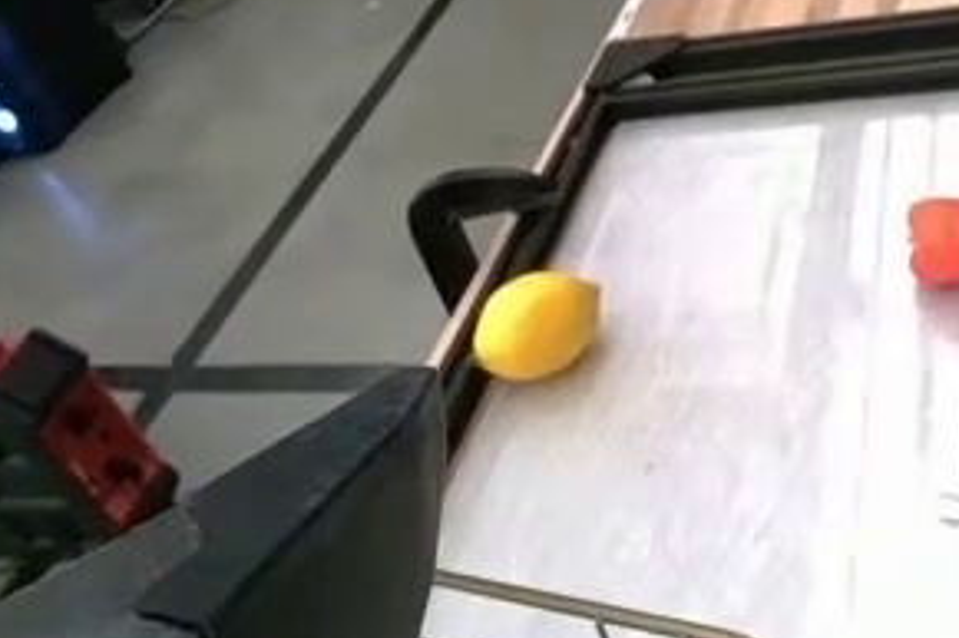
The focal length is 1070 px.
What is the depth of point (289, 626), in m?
0.068
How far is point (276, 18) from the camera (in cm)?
365.2
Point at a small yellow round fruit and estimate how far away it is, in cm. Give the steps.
Position in the image: (540, 312)
Edges: (477, 325), (596, 325)
Size in pixels = 596 - 477 = 119 px
Real size ~ 6.0 cm
Distance = focal length * real size / size in pixels = 1070 * 6.0 / 119 = 53.9 cm
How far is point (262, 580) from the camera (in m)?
0.064
